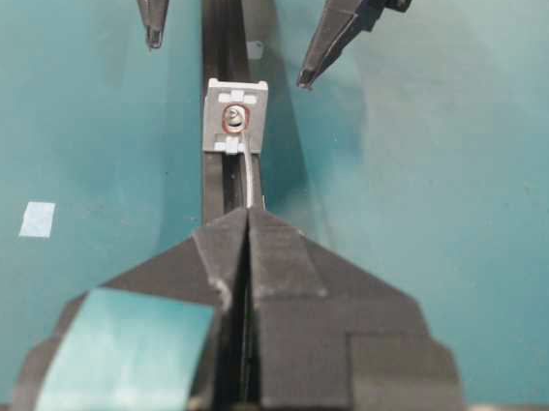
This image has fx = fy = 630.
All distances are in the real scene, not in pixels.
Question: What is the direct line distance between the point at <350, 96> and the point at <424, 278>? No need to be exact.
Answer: 12 centimetres.

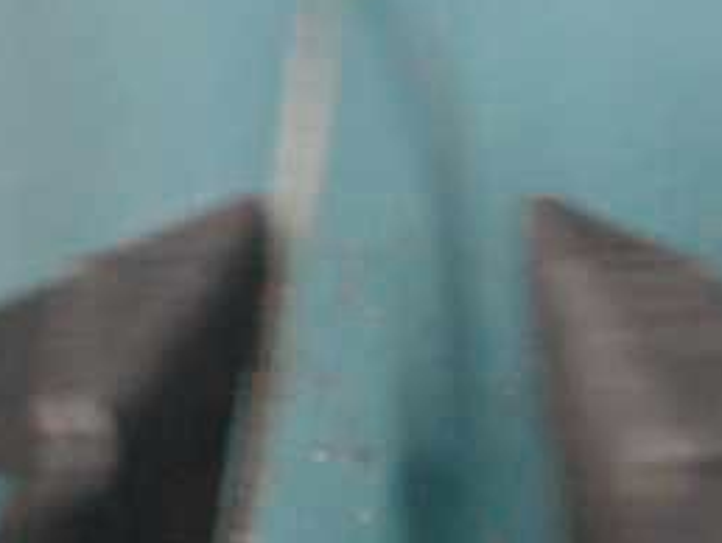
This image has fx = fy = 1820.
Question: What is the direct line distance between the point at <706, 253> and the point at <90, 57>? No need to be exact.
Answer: 7 centimetres.

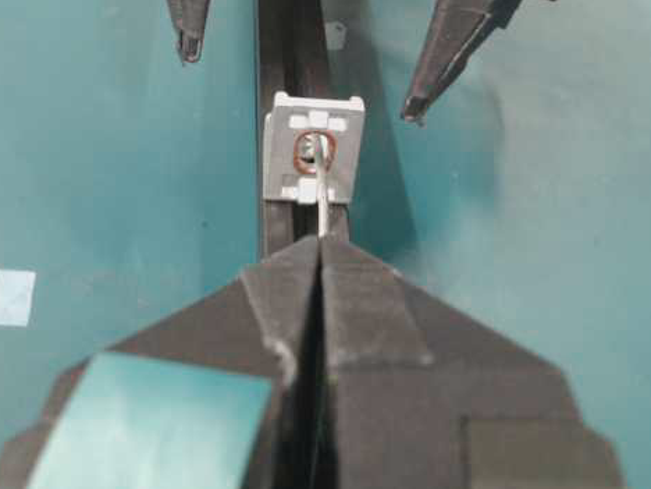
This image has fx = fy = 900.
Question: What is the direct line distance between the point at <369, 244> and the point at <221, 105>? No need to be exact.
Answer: 7 centimetres.

